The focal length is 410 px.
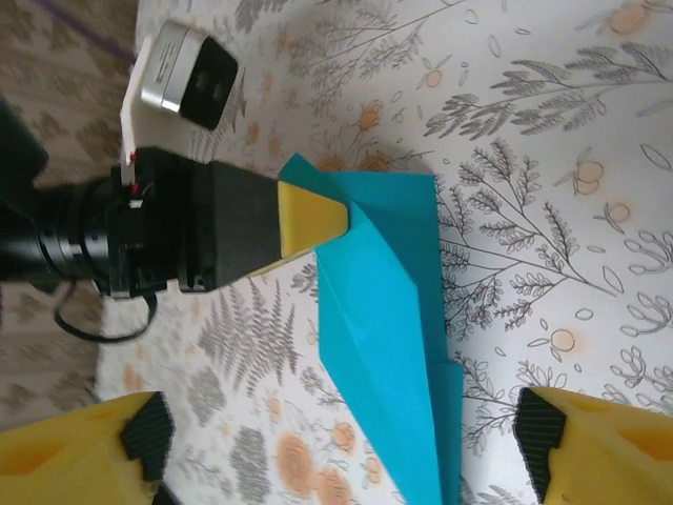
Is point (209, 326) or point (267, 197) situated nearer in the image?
point (267, 197)

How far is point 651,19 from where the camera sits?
154 millimetres

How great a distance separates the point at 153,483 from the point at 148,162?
0.428 ft

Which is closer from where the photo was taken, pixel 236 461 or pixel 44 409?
pixel 236 461

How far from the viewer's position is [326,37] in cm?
29.5

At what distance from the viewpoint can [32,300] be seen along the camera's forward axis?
0.638 meters

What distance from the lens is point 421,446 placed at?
0.190m

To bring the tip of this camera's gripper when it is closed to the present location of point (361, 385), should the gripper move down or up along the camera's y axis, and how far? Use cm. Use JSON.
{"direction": "down", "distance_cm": 3.9}

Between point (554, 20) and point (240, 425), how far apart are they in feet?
1.124

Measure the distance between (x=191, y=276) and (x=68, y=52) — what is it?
2.164 ft

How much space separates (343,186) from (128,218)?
0.100m

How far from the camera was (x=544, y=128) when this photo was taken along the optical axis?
0.180m

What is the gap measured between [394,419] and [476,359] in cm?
4.9

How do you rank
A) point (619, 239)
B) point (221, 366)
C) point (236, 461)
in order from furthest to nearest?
point (221, 366), point (236, 461), point (619, 239)

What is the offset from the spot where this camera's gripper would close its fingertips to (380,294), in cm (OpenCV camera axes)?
(1.8, -1.6, 9.9)

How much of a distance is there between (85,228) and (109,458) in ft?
0.535

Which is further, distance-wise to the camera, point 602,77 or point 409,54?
point 409,54

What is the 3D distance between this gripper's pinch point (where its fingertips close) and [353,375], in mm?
147

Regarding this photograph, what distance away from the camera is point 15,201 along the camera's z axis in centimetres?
19.6

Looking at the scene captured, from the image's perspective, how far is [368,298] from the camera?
19.8 cm

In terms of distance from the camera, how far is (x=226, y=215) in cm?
18.9

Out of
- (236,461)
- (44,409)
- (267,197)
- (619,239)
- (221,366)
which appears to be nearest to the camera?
(619,239)

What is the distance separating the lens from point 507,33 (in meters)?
0.195

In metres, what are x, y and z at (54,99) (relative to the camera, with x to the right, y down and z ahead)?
(-0.448, -0.240, 0.637)

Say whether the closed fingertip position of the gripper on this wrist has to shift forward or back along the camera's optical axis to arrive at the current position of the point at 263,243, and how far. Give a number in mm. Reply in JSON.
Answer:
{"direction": "forward", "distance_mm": 96}

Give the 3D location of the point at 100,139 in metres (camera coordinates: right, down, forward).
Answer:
(-0.402, -0.189, 0.683)

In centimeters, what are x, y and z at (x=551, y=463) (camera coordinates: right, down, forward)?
(4.2, 4.2, 8.0)
